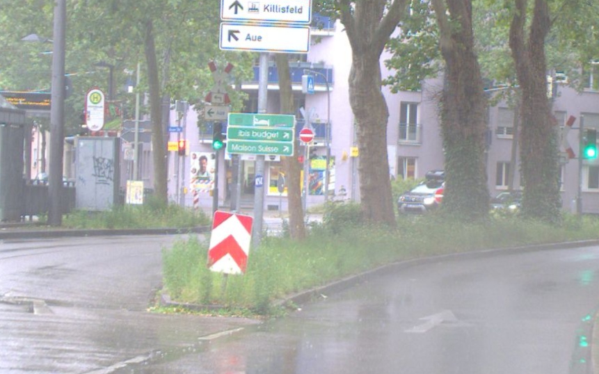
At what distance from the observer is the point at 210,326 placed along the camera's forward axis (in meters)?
30.2

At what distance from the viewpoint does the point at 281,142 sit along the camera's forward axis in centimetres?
3564

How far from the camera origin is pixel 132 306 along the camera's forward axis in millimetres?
30319

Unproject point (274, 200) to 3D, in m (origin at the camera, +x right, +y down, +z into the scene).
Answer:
(-0.32, 0.17, 30.45)

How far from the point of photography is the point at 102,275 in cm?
3543

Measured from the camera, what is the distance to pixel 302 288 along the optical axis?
3209 centimetres

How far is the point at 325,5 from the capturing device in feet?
117

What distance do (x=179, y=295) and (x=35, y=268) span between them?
439cm

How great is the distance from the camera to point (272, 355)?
30.4 metres

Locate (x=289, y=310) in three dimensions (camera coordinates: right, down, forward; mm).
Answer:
(-134, 1542, 29861)

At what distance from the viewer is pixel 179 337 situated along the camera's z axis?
30.3 metres

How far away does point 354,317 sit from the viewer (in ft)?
117

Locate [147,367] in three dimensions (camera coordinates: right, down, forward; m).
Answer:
(-1.93, 2.27, 30.13)
